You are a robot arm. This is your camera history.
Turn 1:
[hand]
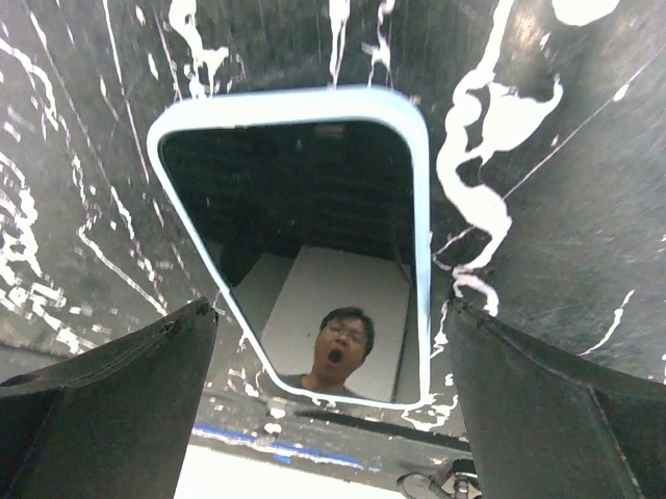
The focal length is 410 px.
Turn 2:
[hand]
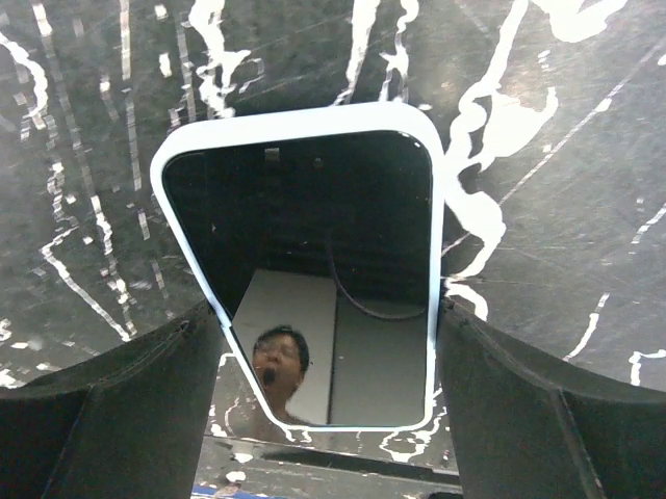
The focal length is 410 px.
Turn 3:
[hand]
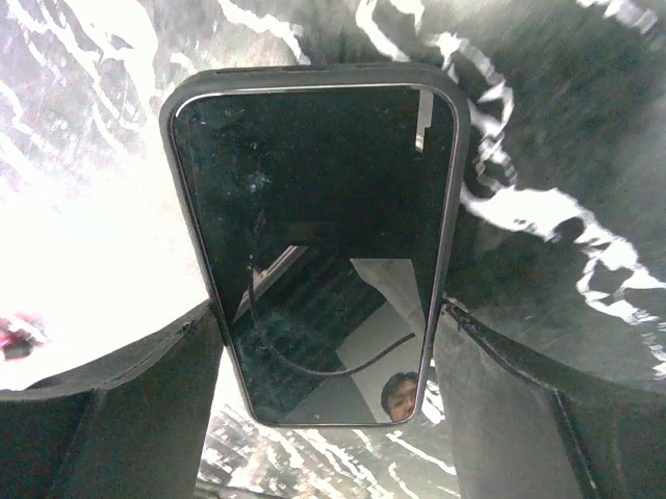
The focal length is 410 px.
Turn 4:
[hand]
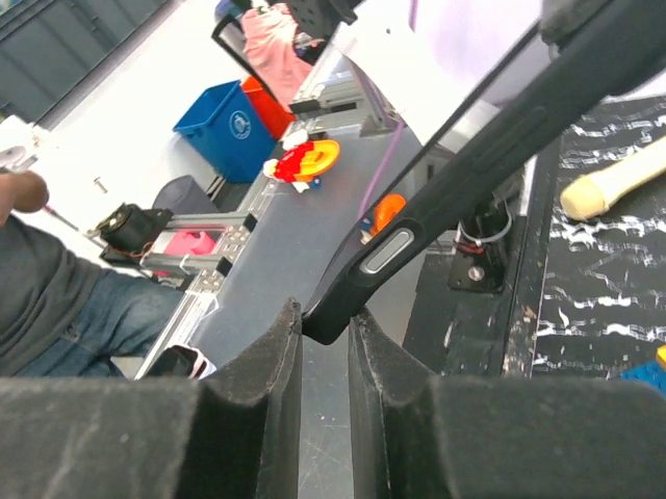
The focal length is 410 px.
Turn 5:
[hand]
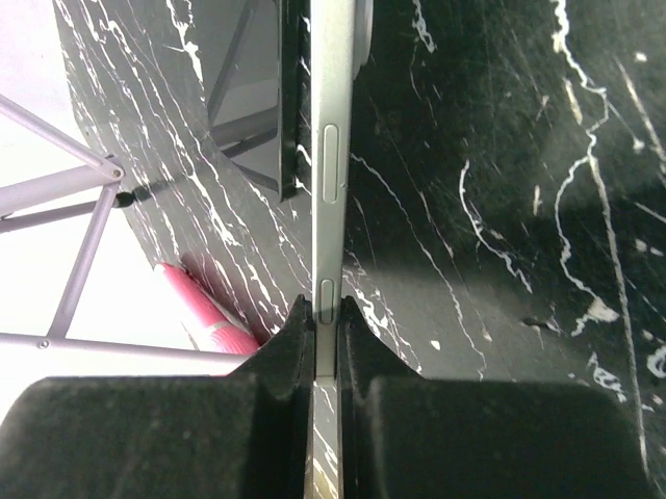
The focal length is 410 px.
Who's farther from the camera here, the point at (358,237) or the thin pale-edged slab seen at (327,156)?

the point at (358,237)

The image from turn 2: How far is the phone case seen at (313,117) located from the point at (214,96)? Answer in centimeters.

around 2.9 centimetres

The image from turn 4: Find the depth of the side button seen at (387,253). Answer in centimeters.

around 9.8 centimetres

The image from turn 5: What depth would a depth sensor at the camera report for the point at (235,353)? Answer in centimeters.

around 31.6 centimetres

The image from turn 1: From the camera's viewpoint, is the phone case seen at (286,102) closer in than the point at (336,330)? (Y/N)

Y

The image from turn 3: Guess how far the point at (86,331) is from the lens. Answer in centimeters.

around 34.5 centimetres

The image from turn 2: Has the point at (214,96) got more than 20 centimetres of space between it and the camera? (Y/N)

N

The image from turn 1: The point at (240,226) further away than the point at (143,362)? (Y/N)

Y

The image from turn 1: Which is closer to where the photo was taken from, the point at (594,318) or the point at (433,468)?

the point at (594,318)

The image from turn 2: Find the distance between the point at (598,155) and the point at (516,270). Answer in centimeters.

around 4.4 centimetres

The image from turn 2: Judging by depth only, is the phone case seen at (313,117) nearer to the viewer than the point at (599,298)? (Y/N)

Y

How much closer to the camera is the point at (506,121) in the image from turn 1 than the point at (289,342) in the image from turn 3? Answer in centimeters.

4.9 centimetres

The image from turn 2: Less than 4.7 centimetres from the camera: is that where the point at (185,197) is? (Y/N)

N

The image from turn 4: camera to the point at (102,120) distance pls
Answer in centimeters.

around 199.9 centimetres

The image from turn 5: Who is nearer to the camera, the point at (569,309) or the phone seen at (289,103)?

the point at (569,309)

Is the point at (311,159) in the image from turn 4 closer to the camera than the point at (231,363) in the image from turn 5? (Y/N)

N

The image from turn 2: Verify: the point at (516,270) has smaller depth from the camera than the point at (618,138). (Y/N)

N

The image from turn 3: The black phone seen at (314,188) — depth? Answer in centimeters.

around 11.1 centimetres

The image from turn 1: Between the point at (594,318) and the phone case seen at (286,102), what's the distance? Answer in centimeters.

around 12.6 centimetres

